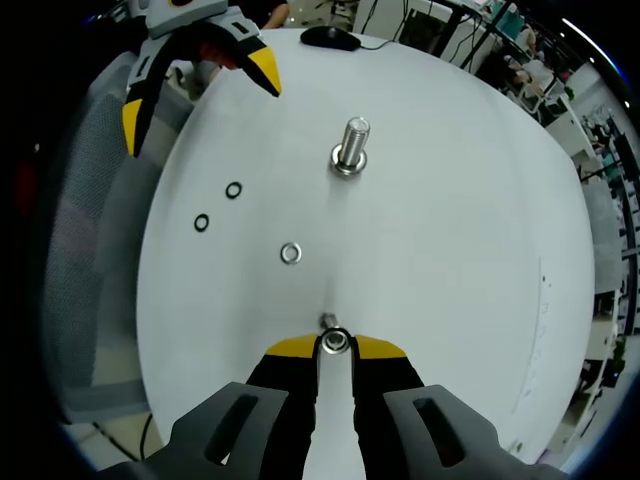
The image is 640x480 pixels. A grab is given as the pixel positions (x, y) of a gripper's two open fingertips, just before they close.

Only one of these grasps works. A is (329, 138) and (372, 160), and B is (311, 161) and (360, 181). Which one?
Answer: A

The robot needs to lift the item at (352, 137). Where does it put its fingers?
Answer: [[329, 141], [374, 154]]

